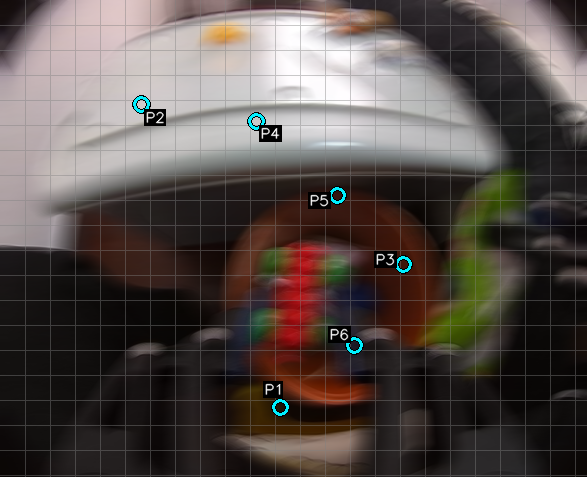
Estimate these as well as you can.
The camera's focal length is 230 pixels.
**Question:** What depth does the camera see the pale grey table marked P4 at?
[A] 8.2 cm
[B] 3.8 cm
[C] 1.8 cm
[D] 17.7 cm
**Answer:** D

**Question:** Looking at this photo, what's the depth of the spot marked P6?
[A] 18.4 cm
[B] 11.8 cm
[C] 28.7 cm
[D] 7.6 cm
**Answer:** D

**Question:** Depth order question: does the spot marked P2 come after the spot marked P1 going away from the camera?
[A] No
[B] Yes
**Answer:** A

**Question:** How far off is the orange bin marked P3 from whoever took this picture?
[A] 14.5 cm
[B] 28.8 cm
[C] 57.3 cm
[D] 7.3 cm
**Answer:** B

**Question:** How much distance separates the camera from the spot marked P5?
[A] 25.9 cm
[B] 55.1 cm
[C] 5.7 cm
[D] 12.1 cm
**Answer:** A

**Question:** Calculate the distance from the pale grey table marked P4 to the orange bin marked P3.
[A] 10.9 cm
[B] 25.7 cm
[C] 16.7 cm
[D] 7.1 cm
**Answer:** B

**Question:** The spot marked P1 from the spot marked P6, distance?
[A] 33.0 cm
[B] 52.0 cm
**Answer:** A

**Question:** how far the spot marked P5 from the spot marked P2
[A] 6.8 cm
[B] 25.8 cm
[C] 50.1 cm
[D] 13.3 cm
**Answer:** B

